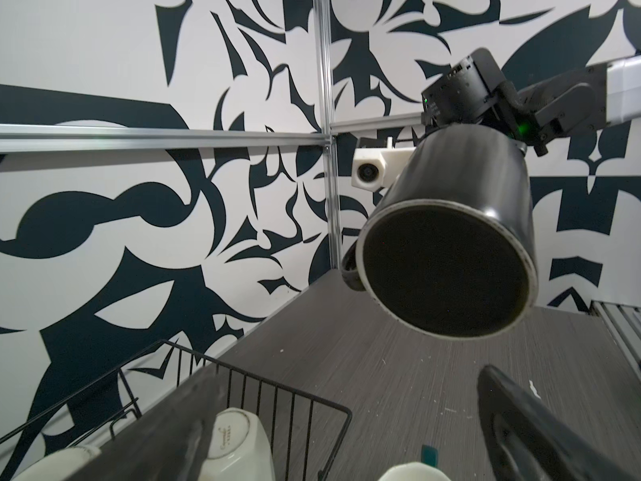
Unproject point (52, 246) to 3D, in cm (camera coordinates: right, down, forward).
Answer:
(-36.8, 0.7, 40.4)

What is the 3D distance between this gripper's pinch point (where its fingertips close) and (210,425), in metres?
0.047

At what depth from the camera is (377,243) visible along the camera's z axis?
0.124 m

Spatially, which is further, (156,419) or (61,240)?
(61,240)

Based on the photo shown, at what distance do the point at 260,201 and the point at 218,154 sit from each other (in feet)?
0.514

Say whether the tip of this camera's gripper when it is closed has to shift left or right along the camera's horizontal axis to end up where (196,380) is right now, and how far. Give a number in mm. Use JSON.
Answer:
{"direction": "left", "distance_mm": 47}

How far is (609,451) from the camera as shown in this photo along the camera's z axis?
32.9 centimetres

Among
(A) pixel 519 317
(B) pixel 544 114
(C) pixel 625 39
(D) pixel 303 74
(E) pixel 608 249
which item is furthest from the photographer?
(D) pixel 303 74

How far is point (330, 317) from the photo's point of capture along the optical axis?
0.692 meters

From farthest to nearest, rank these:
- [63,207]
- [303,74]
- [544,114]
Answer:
[303,74] → [63,207] → [544,114]

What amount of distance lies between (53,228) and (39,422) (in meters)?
0.250

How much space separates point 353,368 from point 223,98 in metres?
0.590

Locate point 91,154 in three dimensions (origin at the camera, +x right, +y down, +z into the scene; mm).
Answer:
(-340, -121, 427)

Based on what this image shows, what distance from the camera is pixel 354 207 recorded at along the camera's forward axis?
0.944 metres

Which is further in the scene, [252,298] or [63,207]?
[252,298]

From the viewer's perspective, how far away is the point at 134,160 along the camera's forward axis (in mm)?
474

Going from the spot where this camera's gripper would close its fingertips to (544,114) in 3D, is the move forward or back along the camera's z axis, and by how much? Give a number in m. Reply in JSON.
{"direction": "forward", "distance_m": 0.140}

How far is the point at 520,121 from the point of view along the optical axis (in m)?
0.258

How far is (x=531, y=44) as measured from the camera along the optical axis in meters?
0.568

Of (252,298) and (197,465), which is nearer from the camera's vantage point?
(197,465)

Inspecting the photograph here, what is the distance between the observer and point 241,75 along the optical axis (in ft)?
2.024

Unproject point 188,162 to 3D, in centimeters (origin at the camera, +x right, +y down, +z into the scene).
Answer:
(-25.7, -14.6, 55.0)

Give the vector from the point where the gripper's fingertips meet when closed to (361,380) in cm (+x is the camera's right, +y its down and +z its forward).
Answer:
(7.0, 19.0, 39.5)

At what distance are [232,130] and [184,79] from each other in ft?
0.407

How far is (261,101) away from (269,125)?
57 millimetres

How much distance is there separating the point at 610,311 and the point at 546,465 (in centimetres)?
82.1

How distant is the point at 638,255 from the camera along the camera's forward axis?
554 millimetres
